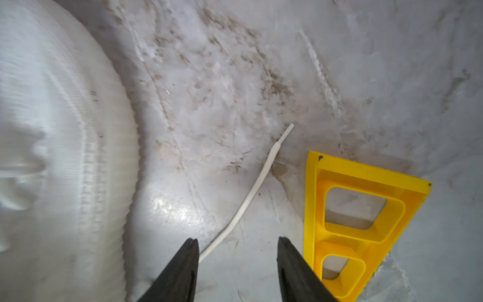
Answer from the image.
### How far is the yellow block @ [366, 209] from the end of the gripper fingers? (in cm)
12.5

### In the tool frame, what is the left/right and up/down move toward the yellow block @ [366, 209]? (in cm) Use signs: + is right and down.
11.2, 2.2

